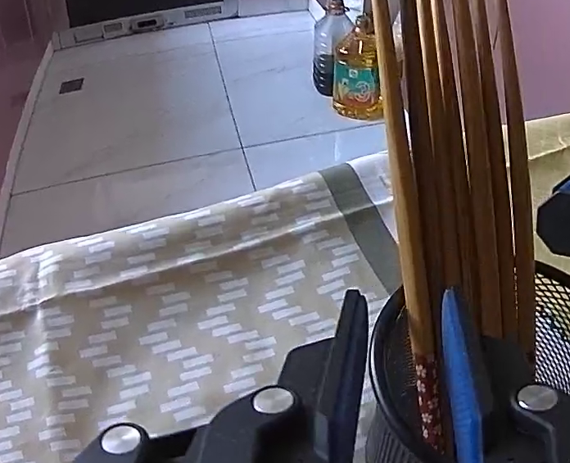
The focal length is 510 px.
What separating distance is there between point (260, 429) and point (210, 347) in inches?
7.74

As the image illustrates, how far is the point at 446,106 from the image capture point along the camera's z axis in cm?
15.2

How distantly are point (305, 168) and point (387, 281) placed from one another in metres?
1.24

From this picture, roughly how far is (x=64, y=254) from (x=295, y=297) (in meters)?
0.14

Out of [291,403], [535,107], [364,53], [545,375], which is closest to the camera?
[291,403]

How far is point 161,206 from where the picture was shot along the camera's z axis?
142.0cm

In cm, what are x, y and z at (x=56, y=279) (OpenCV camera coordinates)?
(-13.6, 3.1, 27.5)

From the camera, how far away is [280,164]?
4.989 ft

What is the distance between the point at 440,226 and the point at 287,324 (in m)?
0.14

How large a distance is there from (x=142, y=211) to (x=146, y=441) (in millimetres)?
1394

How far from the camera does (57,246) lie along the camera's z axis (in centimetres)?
29.3

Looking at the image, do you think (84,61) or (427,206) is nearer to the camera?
(427,206)

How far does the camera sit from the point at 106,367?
253 millimetres

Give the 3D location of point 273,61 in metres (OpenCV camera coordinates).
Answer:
(-0.064, -0.674, 1.957)

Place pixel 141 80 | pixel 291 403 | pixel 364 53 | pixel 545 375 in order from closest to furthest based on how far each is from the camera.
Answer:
pixel 291 403, pixel 545 375, pixel 364 53, pixel 141 80

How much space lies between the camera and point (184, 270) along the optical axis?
288mm

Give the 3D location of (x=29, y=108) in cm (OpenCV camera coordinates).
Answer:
(-101.1, -42.8, 173.6)

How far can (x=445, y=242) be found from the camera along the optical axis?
0.16 meters

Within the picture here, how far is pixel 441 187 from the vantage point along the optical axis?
0.15m

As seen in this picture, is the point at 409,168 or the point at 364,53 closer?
the point at 409,168

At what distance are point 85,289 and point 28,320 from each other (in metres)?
0.04

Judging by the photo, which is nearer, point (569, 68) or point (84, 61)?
point (569, 68)

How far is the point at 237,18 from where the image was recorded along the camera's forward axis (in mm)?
2255
